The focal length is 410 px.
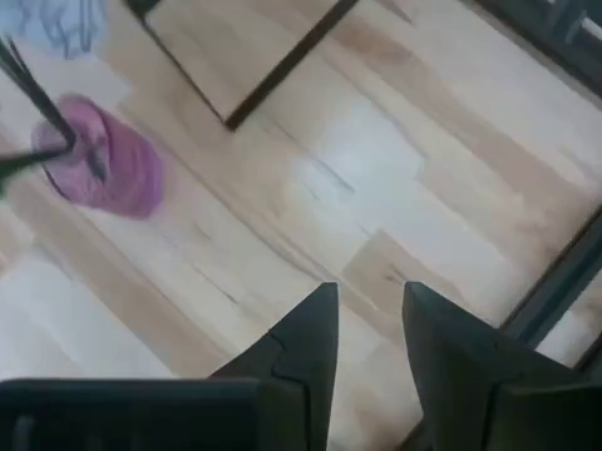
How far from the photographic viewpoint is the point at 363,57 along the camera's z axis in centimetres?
30.8

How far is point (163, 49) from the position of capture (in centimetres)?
32.8

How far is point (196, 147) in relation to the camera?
31.4 cm

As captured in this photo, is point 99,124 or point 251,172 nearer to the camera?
point 99,124

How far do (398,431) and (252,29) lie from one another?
1.035ft

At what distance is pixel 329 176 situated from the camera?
0.299 meters

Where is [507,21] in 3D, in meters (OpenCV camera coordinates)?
(0.157, -0.155, 0.297)

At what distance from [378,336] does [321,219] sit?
3.60 inches

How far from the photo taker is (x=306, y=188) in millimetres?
300

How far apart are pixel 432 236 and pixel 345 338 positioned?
0.095 metres

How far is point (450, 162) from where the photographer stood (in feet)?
0.951

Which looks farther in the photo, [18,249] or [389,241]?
[18,249]

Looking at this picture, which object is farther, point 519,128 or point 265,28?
point 265,28

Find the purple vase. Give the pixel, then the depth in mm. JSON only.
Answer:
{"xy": [105, 169], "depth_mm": 255}

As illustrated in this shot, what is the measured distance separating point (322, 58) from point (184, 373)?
254 mm

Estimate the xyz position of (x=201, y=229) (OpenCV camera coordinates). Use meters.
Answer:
(-0.072, 0.003, 0.305)

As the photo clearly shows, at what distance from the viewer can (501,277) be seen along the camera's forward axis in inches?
10.85

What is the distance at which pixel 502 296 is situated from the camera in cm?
27.4
